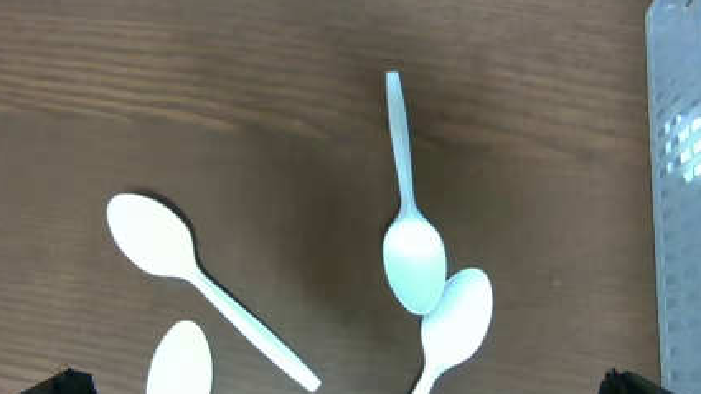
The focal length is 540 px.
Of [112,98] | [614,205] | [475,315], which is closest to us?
[475,315]

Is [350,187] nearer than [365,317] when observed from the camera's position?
No

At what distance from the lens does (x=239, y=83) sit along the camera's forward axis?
372mm

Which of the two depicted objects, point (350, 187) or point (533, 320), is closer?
point (533, 320)

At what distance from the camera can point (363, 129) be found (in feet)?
1.18

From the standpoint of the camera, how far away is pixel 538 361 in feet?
1.02

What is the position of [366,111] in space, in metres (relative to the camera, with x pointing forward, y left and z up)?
(0.364, -0.011, 0.058)

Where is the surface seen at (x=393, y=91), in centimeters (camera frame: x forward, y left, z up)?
(36.7, -2.9, 7.2)

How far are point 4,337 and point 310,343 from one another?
7.30 inches

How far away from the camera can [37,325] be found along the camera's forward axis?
317 mm

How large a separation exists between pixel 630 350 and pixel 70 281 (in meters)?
0.34

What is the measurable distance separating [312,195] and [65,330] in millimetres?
171

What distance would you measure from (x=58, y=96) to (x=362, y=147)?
0.21 metres

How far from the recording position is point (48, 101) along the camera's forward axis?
1.207 feet

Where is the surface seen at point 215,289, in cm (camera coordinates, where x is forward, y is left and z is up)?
(32.3, 8.2, -5.6)

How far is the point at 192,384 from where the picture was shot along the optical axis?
0.997ft

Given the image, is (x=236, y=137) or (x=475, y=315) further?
(x=236, y=137)

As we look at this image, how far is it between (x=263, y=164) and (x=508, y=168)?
0.16 m

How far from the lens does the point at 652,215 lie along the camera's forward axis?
340 millimetres

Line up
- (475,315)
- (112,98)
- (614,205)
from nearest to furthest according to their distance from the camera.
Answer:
(475,315), (614,205), (112,98)

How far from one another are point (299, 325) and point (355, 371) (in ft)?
0.14

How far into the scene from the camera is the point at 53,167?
0.35 metres

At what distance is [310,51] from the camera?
0.38 metres
